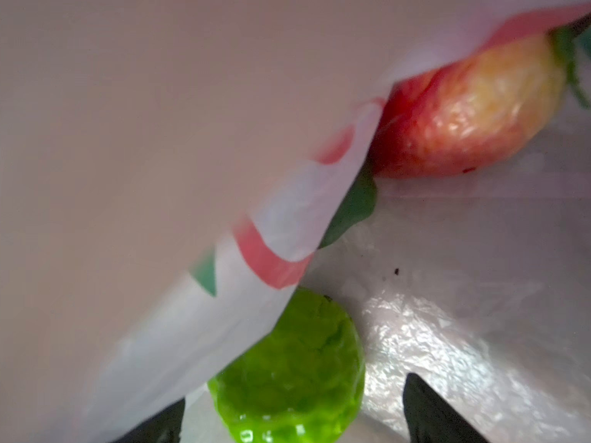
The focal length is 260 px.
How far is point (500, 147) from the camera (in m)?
0.087
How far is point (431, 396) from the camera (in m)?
0.080
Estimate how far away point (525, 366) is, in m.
0.114
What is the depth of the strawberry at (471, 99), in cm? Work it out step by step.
True size ~ 3.4 cm
Edge pixels: (458, 62), (494, 162)
Size in pixels = sqrt((494 - 458)**2 + (162 - 62)**2) = 106 px
Distance from the camera = focal length * true size / size in pixels = 260 * 3.4 / 106 = 8.3 cm
